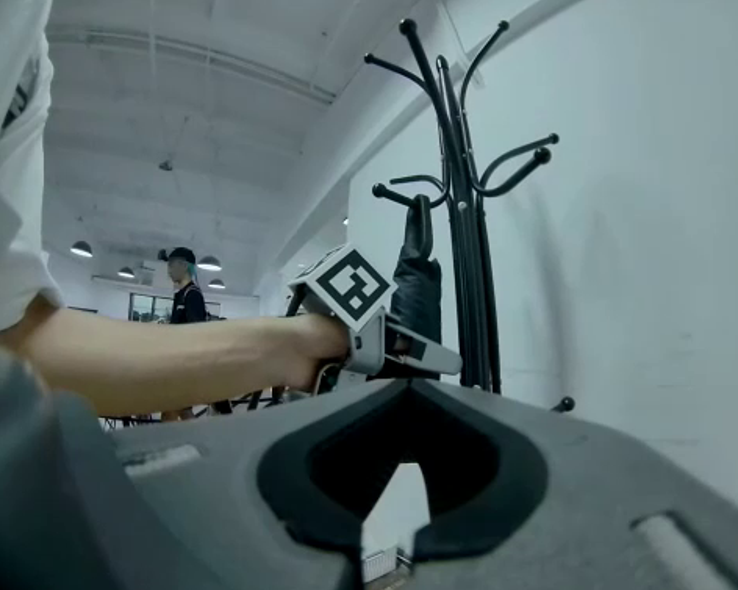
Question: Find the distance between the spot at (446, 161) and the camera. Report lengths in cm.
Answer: 32.4 cm

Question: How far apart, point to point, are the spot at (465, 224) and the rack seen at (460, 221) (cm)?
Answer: 1.0 cm

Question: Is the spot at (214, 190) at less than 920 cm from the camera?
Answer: yes

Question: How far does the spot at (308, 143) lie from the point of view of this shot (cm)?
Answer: 287.3 cm

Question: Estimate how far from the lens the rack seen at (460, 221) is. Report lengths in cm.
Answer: 30.3 cm

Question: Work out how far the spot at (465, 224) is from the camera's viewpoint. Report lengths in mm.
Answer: 297 mm

